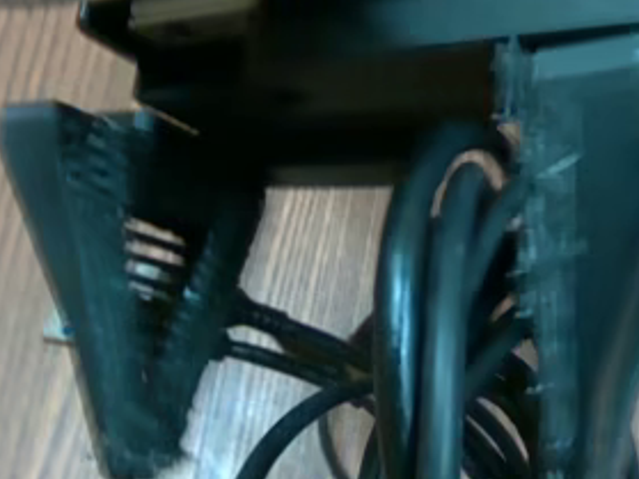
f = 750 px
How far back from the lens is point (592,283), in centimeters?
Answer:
9.4 centimeters.
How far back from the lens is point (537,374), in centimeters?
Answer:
9.8 centimeters.
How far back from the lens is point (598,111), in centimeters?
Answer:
8.9 centimeters.
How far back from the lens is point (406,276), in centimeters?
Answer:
7.9 centimeters.
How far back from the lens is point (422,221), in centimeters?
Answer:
8.3 centimeters.
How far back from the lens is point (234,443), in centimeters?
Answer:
31.8 centimeters.
